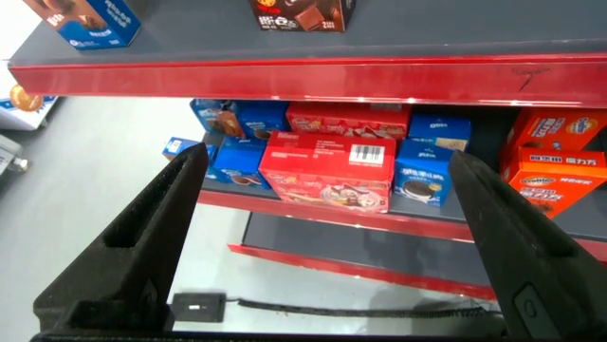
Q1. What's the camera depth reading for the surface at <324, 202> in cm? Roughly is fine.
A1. 64

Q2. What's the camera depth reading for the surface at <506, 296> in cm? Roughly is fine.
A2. 9

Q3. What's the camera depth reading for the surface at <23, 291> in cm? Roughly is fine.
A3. 147

